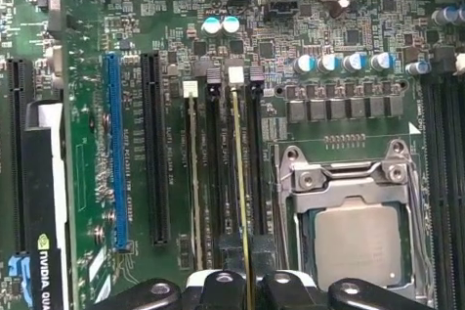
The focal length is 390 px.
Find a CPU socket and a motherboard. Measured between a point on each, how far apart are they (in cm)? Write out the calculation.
CPU socket: at (354, 230), depth ~ 19.0 cm
Motherboard: at (144, 29), depth ~ 19.1 cm
Difference in the image plane ~ 14.3 cm
Depth difference = 19.1 - 19.0 = 0.1 cm
Distance = sqrt(difference in the image plane**2 + depth difference**2) = sqrt(14.3**2 + 0.1**2) = 14.3 cm
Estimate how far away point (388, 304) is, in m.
0.096
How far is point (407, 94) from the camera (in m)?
0.203
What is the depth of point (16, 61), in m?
0.176
